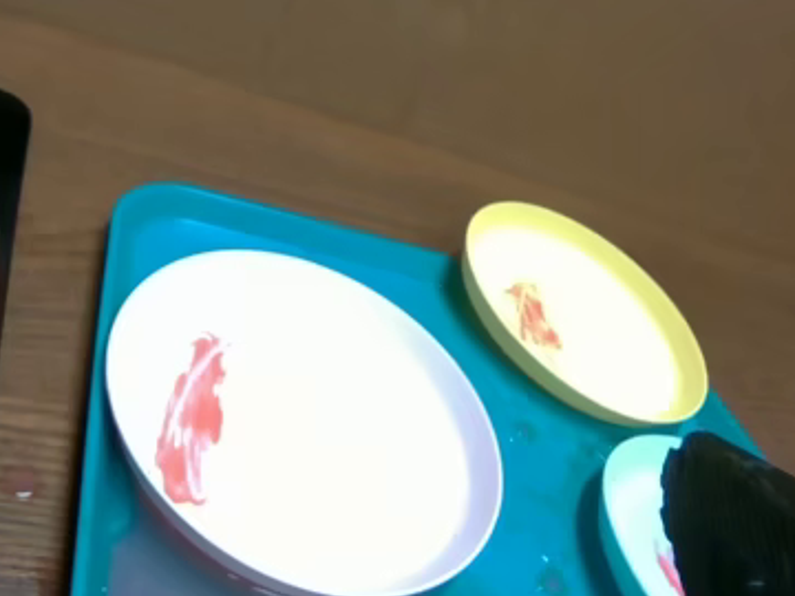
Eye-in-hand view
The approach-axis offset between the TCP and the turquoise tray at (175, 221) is 29.9 centimetres.
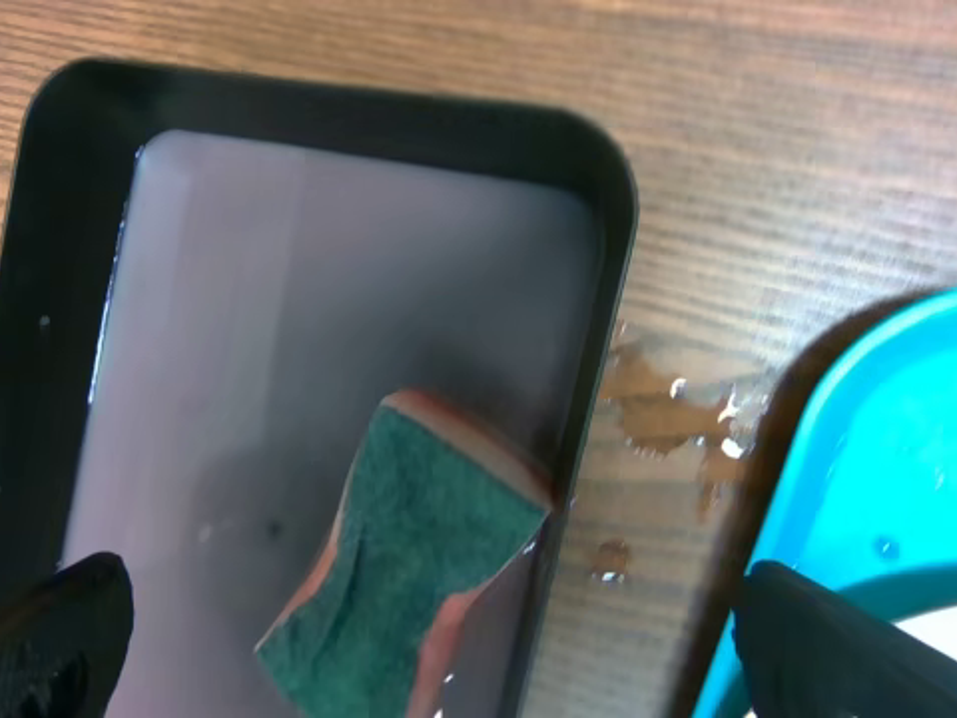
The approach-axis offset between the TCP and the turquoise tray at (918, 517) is 5.8 centimetres.
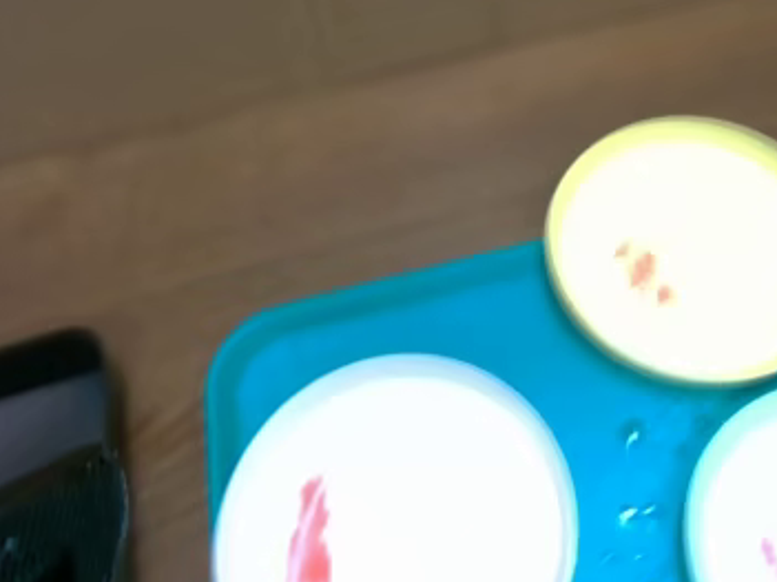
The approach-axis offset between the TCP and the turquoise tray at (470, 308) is 32.6 centimetres.
